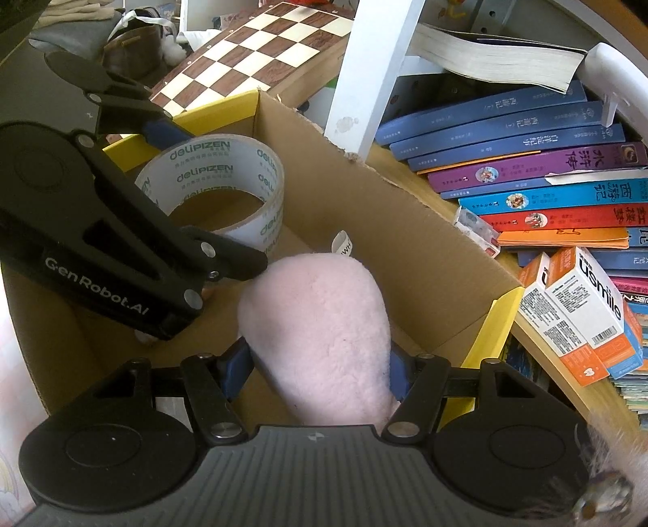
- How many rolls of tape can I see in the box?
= There is one roll of tape in the box.
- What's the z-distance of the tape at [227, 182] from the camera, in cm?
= 19.1
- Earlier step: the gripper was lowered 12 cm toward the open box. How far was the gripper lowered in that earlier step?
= 12 cm
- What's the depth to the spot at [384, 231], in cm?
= 19.9
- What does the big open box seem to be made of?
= Brown cardboard
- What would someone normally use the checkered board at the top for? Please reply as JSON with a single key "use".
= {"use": "playing chess or checkers"}
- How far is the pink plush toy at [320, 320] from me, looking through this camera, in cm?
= 11.2
